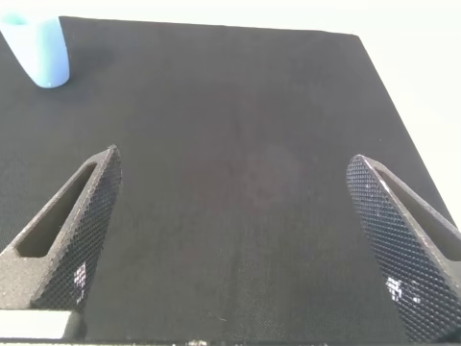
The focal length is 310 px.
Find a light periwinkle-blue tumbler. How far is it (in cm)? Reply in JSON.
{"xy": [32, 33], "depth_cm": 40.0}
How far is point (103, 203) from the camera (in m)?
0.11
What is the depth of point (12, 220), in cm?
32.4
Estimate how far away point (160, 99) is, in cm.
46.8
